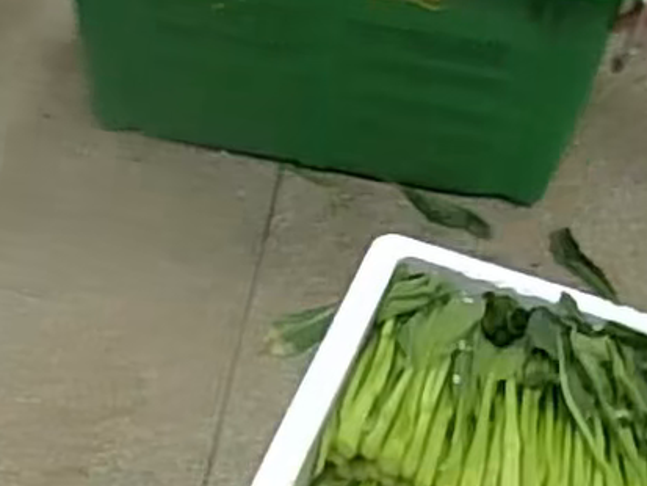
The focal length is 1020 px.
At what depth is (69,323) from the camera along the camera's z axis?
1.100m

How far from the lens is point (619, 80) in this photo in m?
1.445

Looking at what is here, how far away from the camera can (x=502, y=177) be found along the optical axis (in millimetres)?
1268

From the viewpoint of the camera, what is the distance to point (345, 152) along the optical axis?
1.290 meters

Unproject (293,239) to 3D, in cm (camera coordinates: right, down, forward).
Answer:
(-3.5, -0.7, 120.4)

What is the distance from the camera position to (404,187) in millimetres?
1301

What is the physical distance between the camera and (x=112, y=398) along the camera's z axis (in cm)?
103.7

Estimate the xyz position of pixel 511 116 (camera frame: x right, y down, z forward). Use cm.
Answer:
(22.4, -15.1, 119.8)

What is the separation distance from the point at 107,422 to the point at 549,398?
1.471 ft

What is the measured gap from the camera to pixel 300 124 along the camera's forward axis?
1272mm

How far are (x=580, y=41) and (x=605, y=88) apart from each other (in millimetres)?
366

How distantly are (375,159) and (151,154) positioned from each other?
0.290m

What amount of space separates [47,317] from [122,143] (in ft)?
1.012

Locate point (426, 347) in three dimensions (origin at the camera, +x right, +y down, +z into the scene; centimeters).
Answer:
(8.2, 8.1, 81.4)

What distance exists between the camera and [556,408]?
785 millimetres

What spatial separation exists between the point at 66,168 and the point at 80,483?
1.514 ft

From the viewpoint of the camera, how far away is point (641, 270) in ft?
4.031
